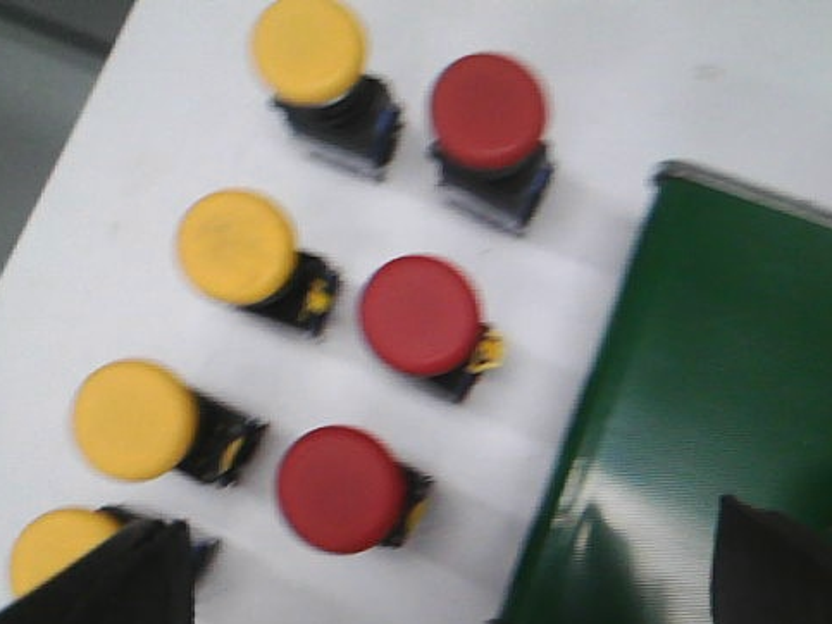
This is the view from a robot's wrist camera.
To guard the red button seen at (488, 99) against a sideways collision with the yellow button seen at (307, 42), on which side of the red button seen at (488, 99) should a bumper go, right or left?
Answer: left
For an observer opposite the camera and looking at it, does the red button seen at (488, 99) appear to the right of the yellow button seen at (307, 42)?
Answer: no
